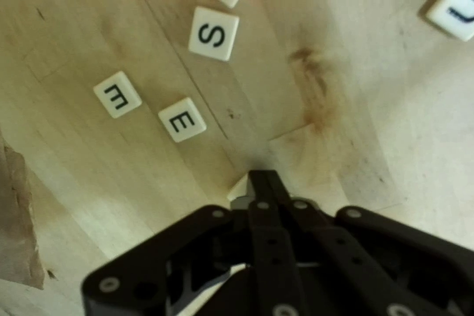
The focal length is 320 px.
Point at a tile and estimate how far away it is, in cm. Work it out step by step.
Location: (215, 24)
Opposite edges: (192, 28), (234, 39)
Size in the image = √((234 - 192)² + (39 - 28)²) = 43 px
Actual size ≈ 1.9 cm
Distance = focal length × actual size / size in the image = 320 × 1.9 / 43 = 14.1 cm
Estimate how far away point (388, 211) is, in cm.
17.0
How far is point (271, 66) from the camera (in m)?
0.14
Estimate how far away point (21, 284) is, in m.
0.27
